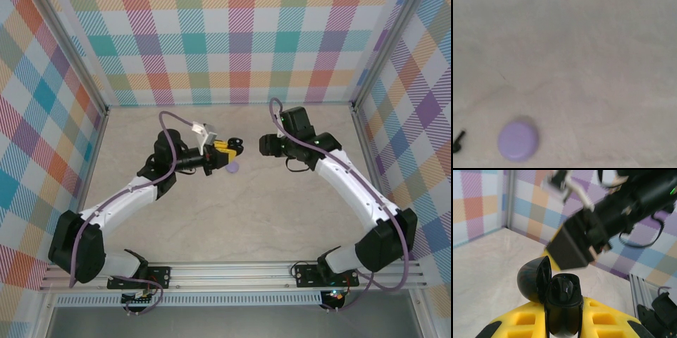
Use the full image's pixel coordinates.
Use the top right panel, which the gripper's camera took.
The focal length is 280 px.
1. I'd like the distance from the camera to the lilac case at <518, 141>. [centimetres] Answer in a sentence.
From the lens, the lilac case at <518, 141> is about 33.5cm away.
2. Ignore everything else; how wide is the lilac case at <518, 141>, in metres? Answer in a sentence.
Edge to edge, the lilac case at <518, 141> spans 0.049m.
